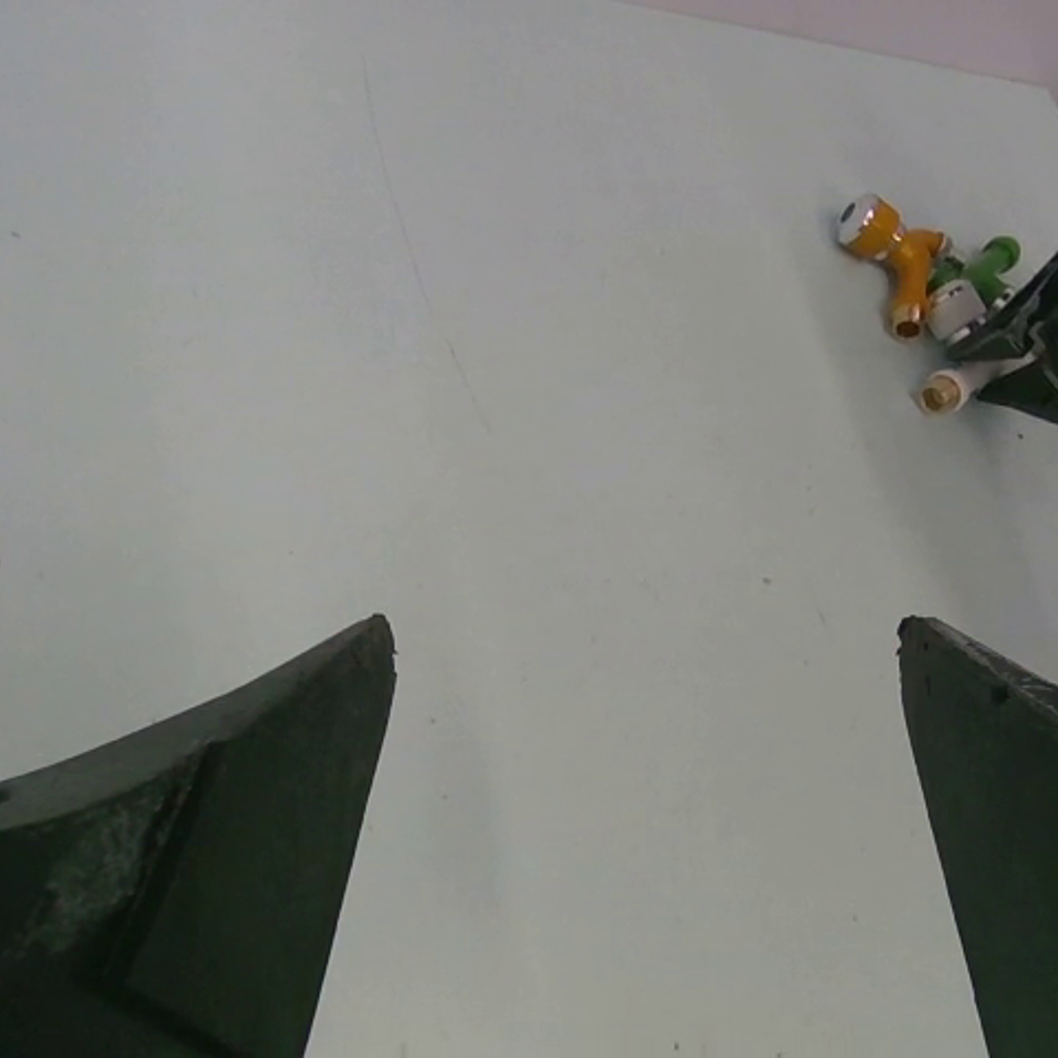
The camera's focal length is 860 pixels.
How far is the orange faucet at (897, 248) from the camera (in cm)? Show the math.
Actual size ≈ 7.8 cm
Endpoints: (866, 196), (926, 296)
Size in pixels = √((926 - 866)² + (296 - 196)²) = 117 px
Distance from the camera = focal length × actual size / size in pixels = 860 × 7.8 / 117 = 57.3 cm
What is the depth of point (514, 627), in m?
0.391
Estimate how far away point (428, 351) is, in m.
0.435
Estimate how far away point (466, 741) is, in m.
0.361
